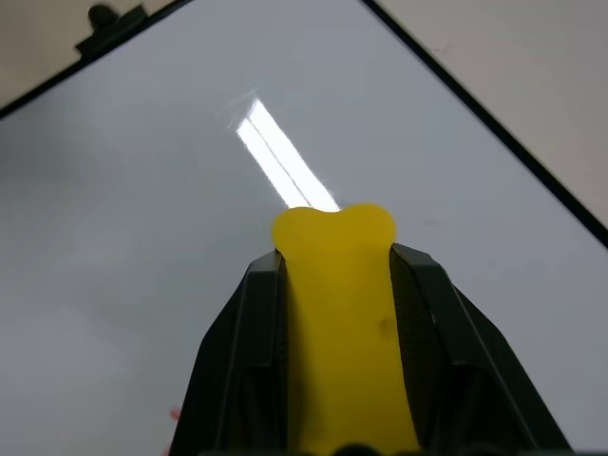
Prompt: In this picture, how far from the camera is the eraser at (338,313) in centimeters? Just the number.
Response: 9.1

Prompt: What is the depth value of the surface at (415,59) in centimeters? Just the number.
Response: 14.6

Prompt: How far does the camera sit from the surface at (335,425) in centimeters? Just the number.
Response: 8.1

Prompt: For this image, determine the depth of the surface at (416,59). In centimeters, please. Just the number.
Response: 14.6

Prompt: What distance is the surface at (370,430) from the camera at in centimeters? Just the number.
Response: 8.1

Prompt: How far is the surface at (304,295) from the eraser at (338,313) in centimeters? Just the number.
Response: 0.9

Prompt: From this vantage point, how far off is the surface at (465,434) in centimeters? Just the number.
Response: 6.6

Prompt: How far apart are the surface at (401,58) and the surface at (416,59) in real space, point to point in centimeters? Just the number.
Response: 0.6

